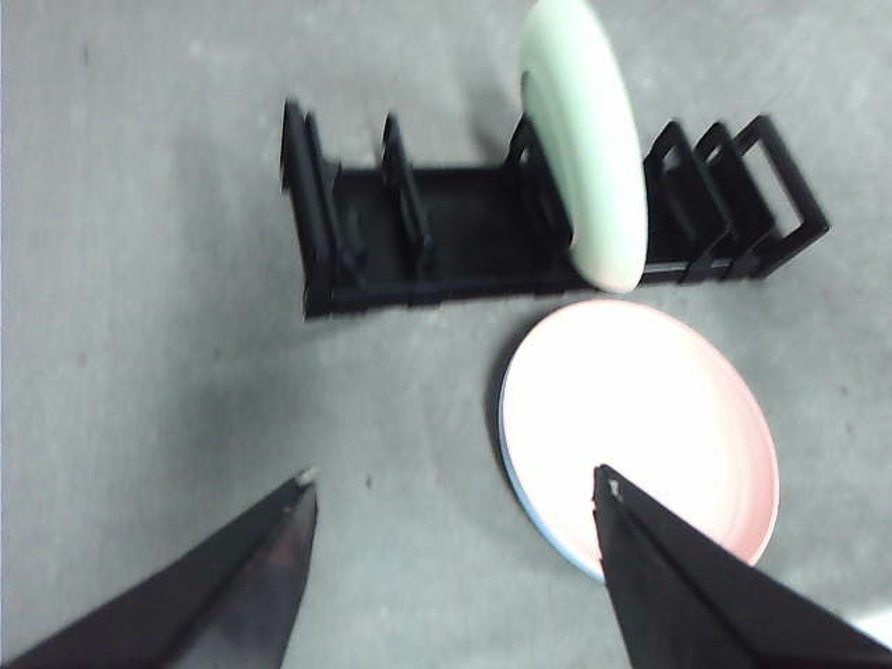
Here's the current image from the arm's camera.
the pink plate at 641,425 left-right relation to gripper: Right
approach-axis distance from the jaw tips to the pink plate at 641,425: 29.7 centimetres
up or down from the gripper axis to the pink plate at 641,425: Down
